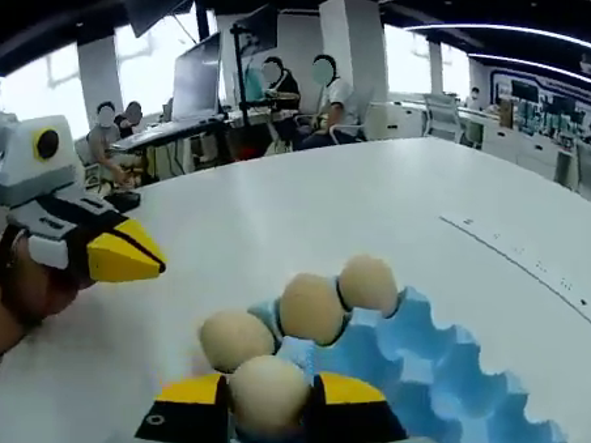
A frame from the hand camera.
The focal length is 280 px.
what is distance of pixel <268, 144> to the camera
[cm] 215.0 cm
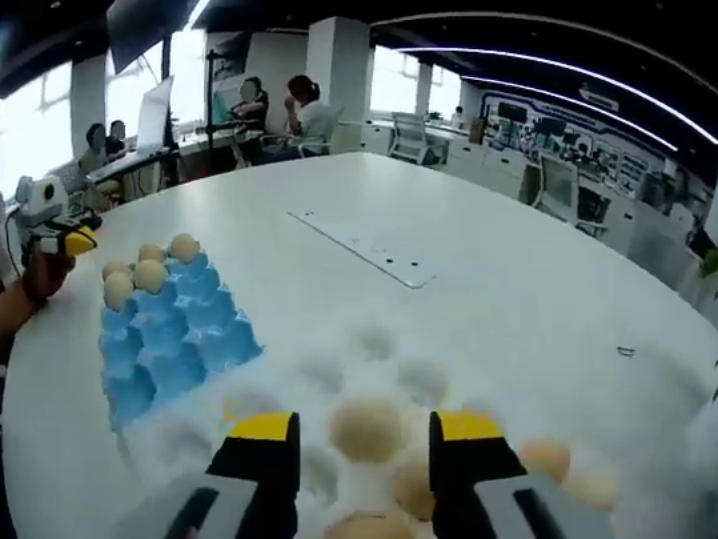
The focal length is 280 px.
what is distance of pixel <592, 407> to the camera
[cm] 17.4 cm
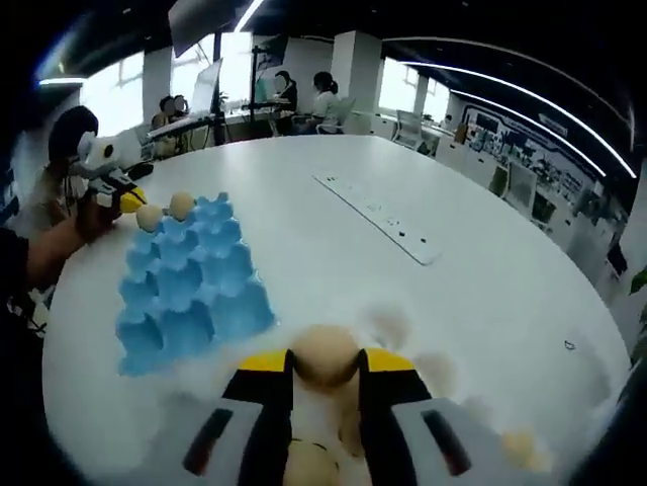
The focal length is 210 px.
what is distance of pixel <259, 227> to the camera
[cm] 27.4 cm
